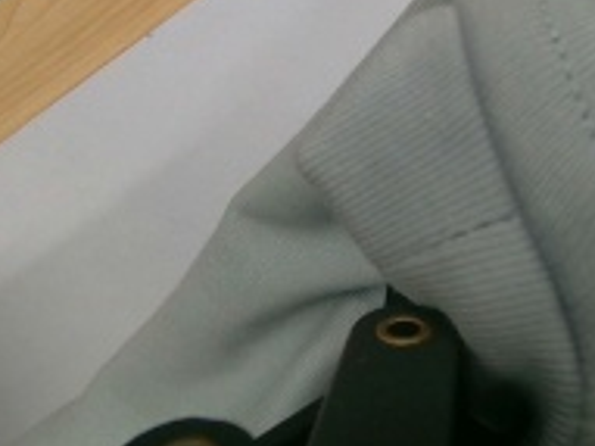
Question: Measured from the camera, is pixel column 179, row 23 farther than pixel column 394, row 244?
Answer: yes

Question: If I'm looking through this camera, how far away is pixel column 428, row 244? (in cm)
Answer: ~7.9 cm

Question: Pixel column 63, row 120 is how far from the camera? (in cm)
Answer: ~39.5 cm

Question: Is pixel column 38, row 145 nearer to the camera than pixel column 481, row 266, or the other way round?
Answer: pixel column 481, row 266

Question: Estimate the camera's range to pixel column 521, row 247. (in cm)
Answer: ~7.3 cm

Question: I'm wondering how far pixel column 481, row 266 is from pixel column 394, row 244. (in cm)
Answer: ~1.1 cm

